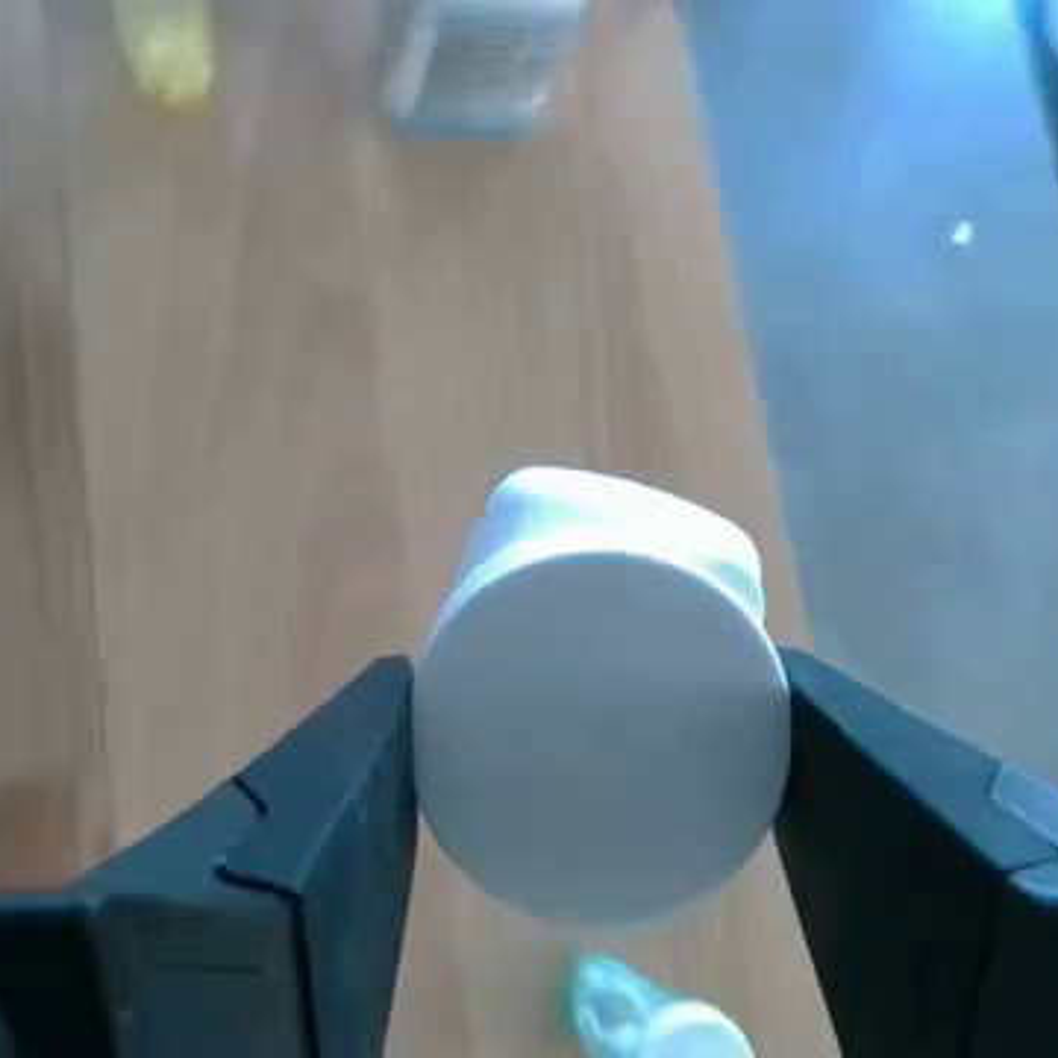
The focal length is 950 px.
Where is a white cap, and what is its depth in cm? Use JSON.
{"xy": [598, 680], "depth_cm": 9.5}
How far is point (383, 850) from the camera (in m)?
0.081
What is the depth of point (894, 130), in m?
1.624
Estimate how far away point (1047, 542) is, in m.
1.530
